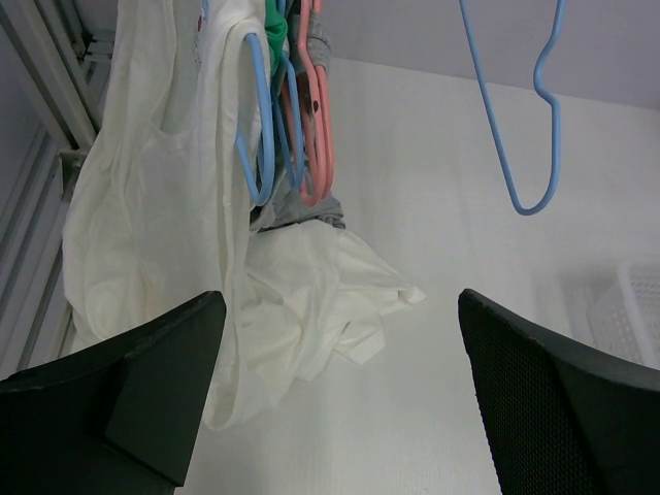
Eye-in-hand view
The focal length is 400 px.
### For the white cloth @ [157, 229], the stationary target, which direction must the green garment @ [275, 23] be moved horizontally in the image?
Left

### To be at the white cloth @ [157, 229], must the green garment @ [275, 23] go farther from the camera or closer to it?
Farther

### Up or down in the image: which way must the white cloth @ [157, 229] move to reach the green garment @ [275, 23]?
Up

